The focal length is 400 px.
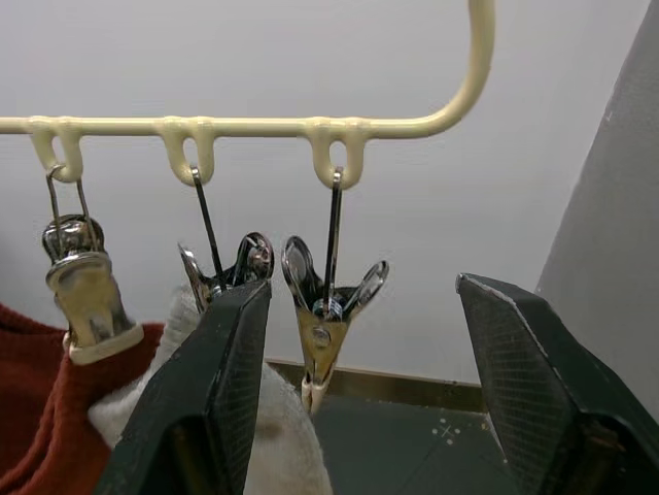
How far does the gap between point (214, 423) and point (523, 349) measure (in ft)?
0.183

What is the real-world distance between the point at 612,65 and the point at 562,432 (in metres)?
0.756

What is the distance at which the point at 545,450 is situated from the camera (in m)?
0.067

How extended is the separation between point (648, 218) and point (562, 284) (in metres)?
0.199

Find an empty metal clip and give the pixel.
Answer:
[322, 309]

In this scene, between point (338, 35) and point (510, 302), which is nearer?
point (510, 302)

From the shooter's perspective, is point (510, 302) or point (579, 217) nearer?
point (510, 302)

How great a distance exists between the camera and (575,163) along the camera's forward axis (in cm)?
69.2

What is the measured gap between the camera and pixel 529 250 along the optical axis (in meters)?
0.769

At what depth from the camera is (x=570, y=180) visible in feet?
2.315

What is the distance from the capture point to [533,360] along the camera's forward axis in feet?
0.232

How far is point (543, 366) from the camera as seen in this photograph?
0.223ft

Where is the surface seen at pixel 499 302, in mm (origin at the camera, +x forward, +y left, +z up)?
(86, -37, -12)

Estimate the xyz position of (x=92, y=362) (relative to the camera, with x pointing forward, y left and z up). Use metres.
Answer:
(0.140, 0.083, -0.041)

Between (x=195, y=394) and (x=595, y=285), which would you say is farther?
(x=595, y=285)

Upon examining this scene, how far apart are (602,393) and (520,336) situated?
16 millimetres

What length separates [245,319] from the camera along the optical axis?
3.21 inches

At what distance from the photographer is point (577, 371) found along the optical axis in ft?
0.214
